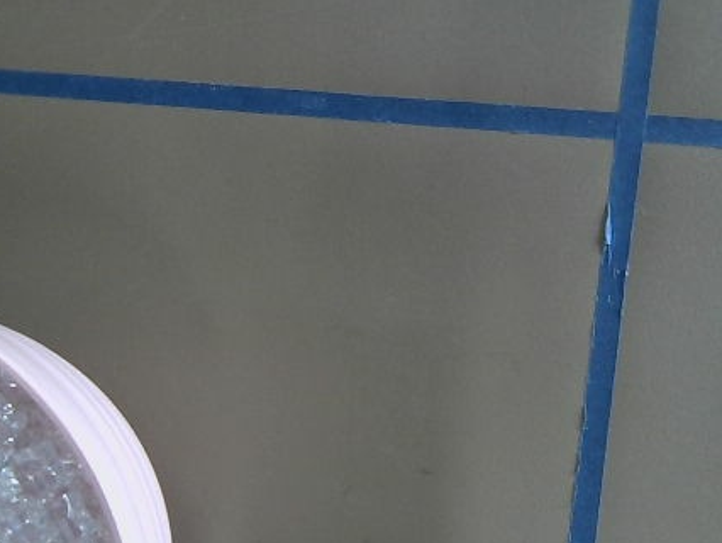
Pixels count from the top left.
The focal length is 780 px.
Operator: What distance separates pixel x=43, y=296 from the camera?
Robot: Depth: 33.2 cm.
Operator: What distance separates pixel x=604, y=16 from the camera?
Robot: Depth: 29.3 cm.
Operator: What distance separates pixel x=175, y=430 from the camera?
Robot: Depth: 32.3 cm.
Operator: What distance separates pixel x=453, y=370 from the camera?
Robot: Depth: 30.3 cm.
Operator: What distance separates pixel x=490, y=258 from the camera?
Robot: Depth: 30.1 cm.
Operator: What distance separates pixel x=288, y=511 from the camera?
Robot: Depth: 31.5 cm.
